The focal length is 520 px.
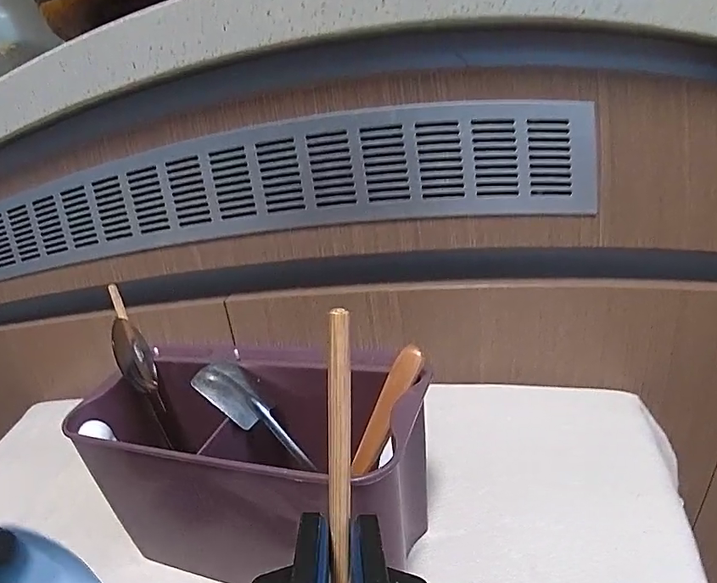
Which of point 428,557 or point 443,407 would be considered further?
point 443,407

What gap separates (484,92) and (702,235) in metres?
0.19

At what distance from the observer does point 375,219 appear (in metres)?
0.37

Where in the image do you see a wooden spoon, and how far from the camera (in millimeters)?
(389, 406), 239 millimeters

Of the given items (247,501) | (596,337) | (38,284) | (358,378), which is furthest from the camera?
(38,284)

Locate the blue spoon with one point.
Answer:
(70, 580)

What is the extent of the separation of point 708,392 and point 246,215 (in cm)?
40.6

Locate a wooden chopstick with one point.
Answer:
(338, 431)

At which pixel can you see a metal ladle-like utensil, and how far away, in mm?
(227, 393), 260 mm

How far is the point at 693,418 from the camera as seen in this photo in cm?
38.1

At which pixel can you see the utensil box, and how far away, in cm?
(240, 499), 21.3 cm

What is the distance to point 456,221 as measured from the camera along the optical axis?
36.5cm

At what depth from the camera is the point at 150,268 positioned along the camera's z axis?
1.375 feet

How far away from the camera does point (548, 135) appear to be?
0.33 metres

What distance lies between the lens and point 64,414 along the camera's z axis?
1.508 ft

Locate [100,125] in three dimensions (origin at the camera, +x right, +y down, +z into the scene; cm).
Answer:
(-20.5, -14.5, 37.7)

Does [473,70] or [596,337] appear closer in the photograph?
[473,70]

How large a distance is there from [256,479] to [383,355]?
9.7cm

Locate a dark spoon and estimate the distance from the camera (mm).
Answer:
[138, 350], 291 mm

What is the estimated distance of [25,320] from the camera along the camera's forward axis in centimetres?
47.9

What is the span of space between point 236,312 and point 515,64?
288 mm

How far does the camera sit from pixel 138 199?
39.6cm

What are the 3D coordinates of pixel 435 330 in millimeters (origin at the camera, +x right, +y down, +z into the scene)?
(59, 29, 400)
